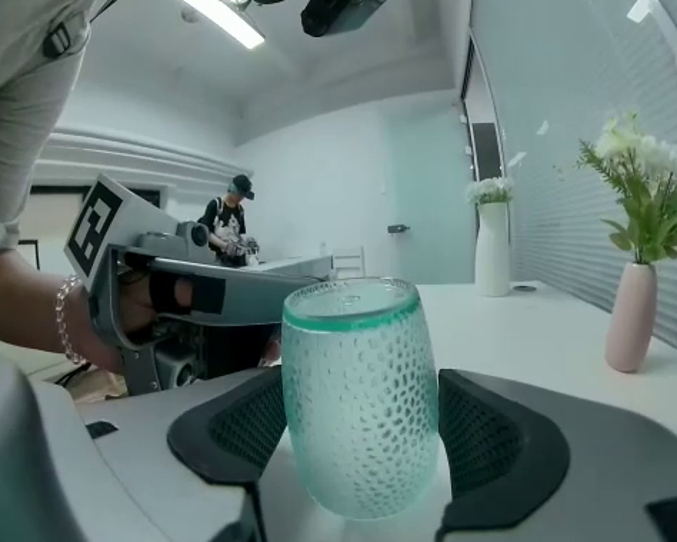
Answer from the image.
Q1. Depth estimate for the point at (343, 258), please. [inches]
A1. 99.5 in

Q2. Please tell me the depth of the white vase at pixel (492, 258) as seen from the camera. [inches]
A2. 18.2 in

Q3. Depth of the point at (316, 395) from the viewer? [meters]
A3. 0.071 m

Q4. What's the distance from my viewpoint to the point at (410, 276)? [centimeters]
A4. 225.2 cm

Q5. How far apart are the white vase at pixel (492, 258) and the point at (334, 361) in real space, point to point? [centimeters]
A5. 55.5 cm

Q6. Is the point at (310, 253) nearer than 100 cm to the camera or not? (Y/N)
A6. N

